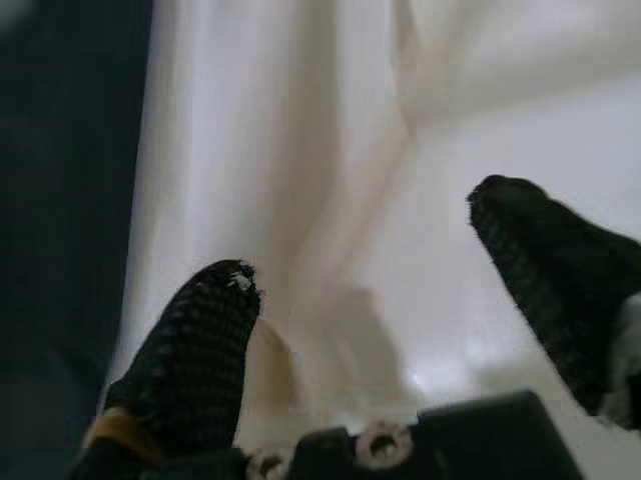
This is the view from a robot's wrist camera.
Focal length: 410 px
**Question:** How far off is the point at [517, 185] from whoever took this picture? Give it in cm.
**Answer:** 9.2 cm

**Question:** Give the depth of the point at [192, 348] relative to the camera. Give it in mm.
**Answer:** 75 mm

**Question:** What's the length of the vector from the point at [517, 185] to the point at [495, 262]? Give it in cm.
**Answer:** 1.8 cm

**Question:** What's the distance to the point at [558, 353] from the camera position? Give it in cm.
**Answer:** 7.0 cm

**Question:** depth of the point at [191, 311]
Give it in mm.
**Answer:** 79 mm

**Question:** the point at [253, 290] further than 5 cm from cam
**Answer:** yes

